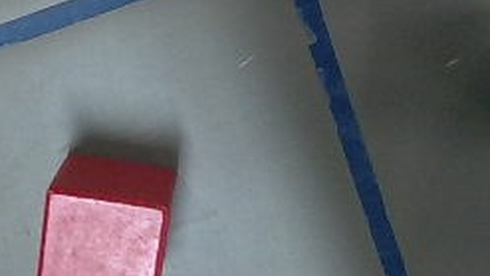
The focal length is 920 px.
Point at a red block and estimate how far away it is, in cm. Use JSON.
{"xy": [106, 231], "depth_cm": 35.8}
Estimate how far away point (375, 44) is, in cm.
39.0
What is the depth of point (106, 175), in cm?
38.3
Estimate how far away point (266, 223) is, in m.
0.413
